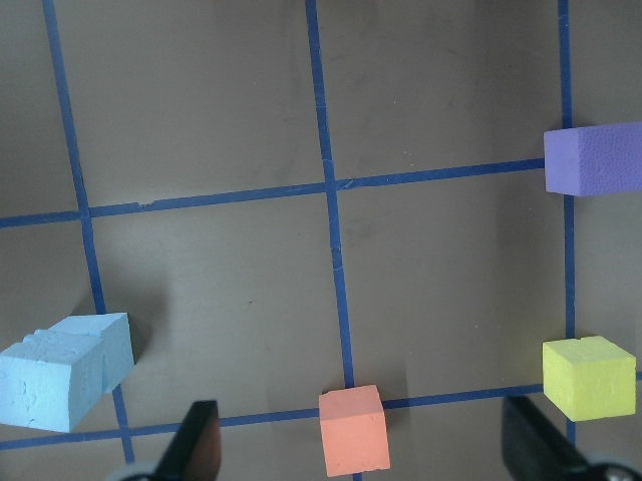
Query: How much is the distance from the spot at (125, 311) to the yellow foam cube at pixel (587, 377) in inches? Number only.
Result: 17.9
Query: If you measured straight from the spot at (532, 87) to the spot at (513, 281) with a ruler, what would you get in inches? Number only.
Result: 7.6
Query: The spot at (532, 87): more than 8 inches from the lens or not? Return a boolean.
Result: true
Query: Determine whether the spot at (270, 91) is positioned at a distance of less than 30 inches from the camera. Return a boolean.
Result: true
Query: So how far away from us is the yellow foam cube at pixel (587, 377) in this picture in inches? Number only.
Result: 17.1
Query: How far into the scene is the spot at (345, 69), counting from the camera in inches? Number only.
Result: 17.5
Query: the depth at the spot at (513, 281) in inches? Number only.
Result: 18.9
